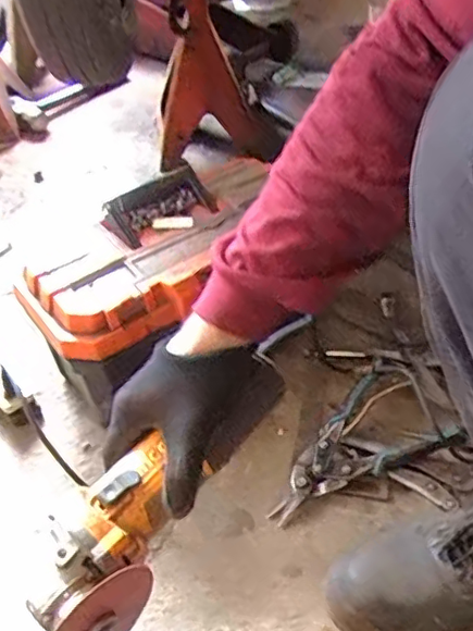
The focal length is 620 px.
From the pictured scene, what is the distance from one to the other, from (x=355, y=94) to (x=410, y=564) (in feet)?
1.35

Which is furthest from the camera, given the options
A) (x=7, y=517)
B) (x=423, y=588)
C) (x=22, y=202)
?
(x=22, y=202)

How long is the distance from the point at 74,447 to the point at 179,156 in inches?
27.84

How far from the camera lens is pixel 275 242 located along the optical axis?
0.44 meters

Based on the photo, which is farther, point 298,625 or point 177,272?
point 177,272

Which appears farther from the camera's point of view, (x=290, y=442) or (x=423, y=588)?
(x=290, y=442)

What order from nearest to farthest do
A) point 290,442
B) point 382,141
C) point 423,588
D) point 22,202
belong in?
point 382,141 < point 423,588 < point 290,442 < point 22,202

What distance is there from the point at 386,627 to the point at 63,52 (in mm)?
866

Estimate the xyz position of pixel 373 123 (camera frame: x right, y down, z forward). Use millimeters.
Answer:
(87, -122, 419)

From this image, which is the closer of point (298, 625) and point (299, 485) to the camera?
point (298, 625)

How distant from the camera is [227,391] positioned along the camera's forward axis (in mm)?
453

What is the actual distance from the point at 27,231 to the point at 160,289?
0.74 m

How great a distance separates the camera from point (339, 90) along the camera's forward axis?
0.43 meters

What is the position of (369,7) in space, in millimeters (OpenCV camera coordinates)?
(351, -819, 1781)

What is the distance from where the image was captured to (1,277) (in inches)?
43.23

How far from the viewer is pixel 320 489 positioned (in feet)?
2.29

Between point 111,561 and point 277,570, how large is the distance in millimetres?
284

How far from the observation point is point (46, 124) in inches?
59.54

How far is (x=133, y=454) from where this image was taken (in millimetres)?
466

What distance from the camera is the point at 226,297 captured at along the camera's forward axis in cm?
45.7

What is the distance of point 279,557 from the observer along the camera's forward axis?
0.66 metres

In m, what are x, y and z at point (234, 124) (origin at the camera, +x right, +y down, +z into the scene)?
(-0.007, -0.405, 1.381)

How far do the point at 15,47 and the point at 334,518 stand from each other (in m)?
1.42
